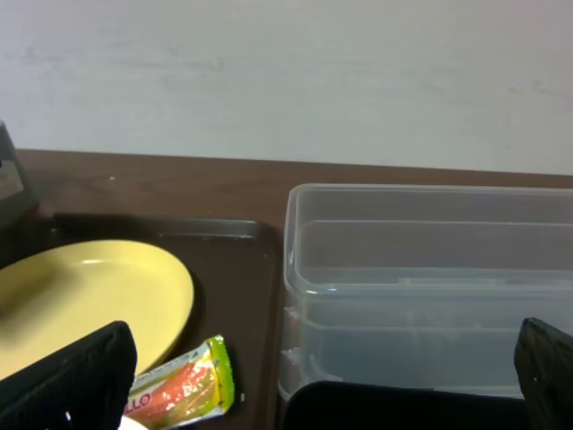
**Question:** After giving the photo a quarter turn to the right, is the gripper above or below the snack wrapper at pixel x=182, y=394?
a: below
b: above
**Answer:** a

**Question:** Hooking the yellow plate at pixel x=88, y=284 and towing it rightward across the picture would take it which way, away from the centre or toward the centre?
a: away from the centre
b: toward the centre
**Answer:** b

